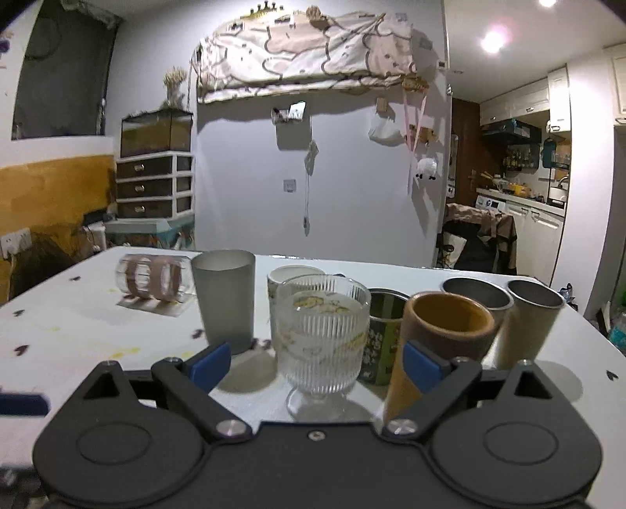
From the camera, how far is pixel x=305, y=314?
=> approximately 198 mm
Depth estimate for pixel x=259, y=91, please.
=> approximately 1040 mm
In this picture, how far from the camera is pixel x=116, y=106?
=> approximately 1113 mm
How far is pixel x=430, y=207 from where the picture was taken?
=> approximately 1176 mm
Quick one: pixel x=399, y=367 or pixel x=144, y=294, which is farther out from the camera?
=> pixel x=144, y=294
